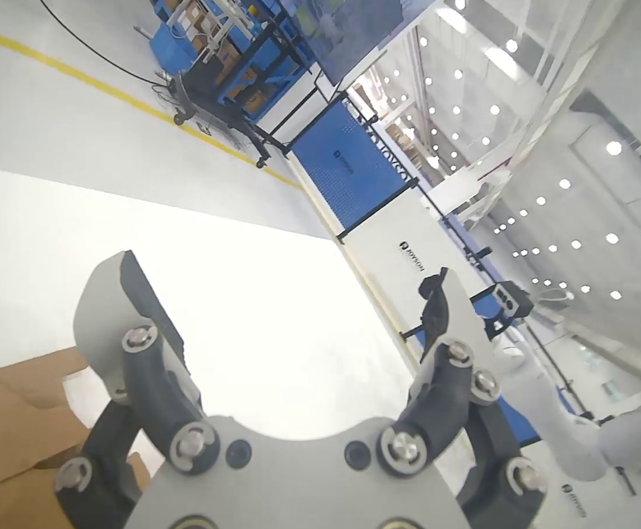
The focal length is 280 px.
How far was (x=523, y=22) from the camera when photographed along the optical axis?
3703 mm

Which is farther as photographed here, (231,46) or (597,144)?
(597,144)

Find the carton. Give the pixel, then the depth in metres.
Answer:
[10,411], 0.131 metres

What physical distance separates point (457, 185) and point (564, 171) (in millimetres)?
1783

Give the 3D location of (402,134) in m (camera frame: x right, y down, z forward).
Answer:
(1.772, -2.797, 5.979)

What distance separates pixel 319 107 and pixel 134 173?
3.055 metres

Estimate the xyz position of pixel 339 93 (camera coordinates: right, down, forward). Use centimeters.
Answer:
(25.2, -227.9, 363.7)

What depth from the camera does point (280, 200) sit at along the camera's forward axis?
107.12 inches

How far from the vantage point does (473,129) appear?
19.379 feet

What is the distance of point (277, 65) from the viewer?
7.528 ft

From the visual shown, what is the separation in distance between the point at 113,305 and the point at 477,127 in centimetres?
720.2

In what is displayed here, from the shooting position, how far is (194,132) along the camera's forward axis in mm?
2023

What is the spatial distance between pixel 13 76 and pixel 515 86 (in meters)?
6.065

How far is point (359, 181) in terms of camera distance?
3586mm

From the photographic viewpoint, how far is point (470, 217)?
6636 mm

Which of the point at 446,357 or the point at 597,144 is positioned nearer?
the point at 446,357

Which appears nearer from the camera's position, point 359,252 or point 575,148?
point 359,252

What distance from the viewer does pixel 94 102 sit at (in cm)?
129.1
